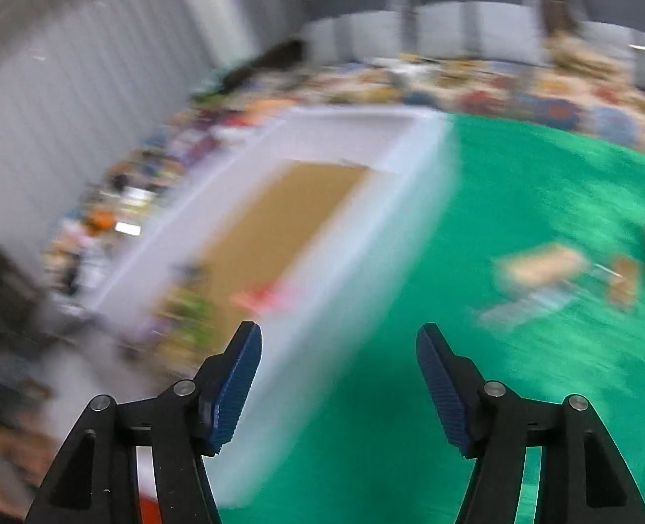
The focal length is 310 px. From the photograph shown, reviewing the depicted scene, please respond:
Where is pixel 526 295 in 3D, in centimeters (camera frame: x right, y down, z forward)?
(19.9, 3.5, 25.1)

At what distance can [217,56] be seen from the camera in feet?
5.135

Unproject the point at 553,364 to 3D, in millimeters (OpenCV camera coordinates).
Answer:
(201, 93, 202)

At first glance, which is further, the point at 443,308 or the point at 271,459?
the point at 443,308

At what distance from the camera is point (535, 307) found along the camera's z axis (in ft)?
0.790

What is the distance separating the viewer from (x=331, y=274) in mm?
254

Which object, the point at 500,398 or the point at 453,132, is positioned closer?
the point at 500,398

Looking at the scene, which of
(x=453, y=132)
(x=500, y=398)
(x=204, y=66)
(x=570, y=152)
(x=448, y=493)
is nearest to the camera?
(x=500, y=398)

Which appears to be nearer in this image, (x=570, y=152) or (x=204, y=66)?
(x=570, y=152)

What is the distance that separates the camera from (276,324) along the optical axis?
218 millimetres

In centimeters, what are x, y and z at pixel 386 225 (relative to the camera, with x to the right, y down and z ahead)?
(6.4, -3.7, 30.5)

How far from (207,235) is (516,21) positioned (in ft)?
4.097

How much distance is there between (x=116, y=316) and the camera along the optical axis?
38.8cm

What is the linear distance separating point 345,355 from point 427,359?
0.196 metres

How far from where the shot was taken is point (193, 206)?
44.9 centimetres

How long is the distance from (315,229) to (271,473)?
30.7 centimetres

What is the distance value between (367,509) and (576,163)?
510 mm

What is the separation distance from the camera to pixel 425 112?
34.6cm

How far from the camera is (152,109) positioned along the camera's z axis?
2.155 meters

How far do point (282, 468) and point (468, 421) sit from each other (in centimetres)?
23.2

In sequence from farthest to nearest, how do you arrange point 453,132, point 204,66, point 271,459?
1. point 204,66
2. point 453,132
3. point 271,459

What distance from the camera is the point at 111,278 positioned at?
0.370 m

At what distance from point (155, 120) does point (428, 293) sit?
281.7cm
